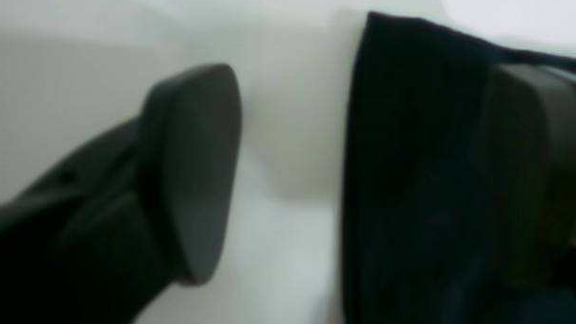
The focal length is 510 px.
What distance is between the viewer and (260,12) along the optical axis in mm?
117

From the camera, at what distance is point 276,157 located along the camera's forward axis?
120 mm

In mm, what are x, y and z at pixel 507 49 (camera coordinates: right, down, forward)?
(54, -27, 117)

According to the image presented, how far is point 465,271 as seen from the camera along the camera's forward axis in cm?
12.1

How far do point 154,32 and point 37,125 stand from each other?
0.101 ft

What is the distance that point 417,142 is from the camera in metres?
0.12

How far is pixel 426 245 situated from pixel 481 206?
16mm

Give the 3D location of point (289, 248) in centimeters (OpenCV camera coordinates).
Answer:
(0.1, 2.0, 12.1)

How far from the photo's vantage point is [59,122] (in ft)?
0.39

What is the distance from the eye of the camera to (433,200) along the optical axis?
0.392 feet

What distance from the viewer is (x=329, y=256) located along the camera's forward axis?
122mm

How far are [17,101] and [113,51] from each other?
22 mm

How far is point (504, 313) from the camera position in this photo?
121 mm

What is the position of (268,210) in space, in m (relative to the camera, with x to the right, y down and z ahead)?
(-0.004, 0.011, 0.121)

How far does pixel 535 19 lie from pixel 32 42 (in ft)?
0.38

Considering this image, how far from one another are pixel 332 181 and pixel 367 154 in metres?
0.01

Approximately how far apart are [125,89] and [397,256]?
7.2cm

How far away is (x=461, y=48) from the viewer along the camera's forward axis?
115 millimetres
